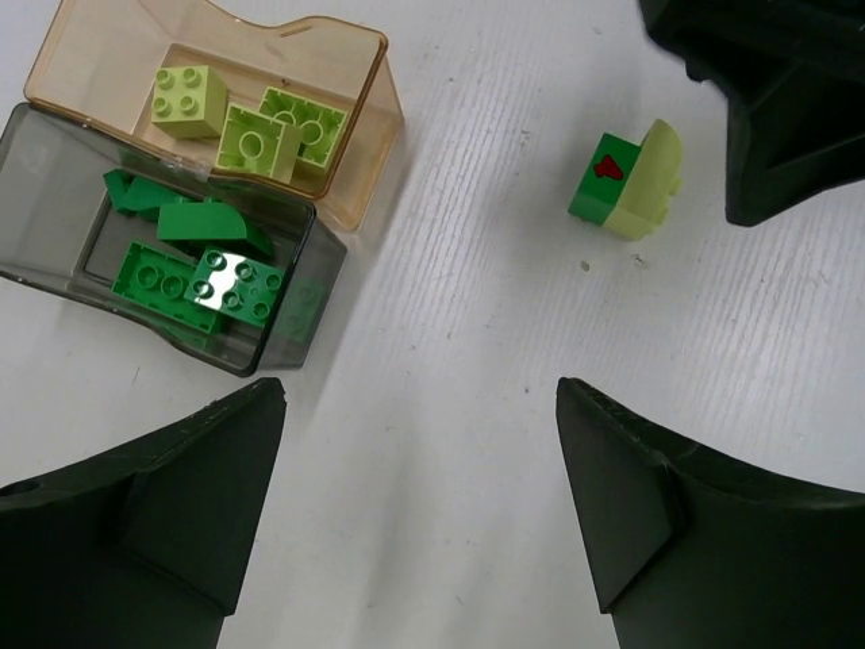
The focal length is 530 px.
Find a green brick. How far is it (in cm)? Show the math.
Location: (596, 196)
Opposite edges: (586, 219), (622, 140)
Apparent size = sqrt((622 - 586)**2 + (219 - 140)**2) = 87 px
Actual size ~ 4.0 cm
Depth = focal length * actual size / apparent size = 530 * 4.0 / 87 = 24.4 cm
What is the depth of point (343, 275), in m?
0.286
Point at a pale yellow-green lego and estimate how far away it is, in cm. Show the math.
Location: (641, 208)
Opposite edges: (626, 236), (676, 133)
Apparent size = sqrt((676 - 626)**2 + (236 - 133)**2) = 114 px
Actual size ~ 5.1 cm
Depth = focal length * actual size / apparent size = 530 * 5.1 / 114 = 23.7 cm
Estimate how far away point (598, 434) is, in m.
0.111
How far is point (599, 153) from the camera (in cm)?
24.5
